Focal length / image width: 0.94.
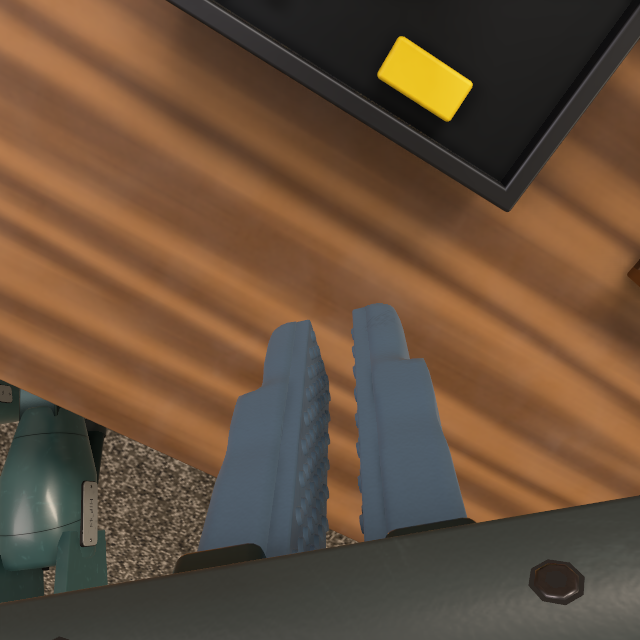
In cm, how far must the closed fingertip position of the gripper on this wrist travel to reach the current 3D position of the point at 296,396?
3.6

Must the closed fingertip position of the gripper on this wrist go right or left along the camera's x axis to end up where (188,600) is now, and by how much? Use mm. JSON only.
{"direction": "left", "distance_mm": 19}

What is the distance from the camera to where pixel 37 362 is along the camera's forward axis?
40.7 cm

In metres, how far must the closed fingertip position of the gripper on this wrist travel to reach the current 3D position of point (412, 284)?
0.23

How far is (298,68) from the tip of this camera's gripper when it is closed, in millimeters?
168

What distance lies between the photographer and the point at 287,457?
0.335ft

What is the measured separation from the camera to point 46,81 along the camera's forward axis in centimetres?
32.7

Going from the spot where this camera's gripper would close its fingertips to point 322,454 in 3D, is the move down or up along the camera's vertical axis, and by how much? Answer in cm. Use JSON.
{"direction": "down", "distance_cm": 2.1}

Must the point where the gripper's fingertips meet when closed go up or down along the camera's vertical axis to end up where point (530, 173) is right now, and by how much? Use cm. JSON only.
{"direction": "up", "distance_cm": 7.6}

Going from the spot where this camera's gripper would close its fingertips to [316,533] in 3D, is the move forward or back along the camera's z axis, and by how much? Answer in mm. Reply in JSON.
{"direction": "back", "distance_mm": 49}

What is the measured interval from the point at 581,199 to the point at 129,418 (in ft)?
1.07

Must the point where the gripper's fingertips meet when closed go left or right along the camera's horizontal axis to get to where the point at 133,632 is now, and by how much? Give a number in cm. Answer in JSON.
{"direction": "left", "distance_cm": 2.4}

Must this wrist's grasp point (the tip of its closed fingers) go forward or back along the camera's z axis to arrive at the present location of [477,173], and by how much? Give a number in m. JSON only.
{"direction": "forward", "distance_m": 0.136}

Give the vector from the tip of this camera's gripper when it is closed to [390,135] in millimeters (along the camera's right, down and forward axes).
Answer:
(28, -93, 129)

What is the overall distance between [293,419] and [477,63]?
0.23 metres

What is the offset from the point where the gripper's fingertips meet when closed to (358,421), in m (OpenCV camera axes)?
(0.002, 0.011, -0.046)

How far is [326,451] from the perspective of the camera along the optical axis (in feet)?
0.43

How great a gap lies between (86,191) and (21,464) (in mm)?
505

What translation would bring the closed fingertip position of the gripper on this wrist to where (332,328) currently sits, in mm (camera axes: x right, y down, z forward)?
(3, -1, 237)

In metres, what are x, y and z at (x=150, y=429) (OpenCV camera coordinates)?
(-0.120, 0.078, 0.429)
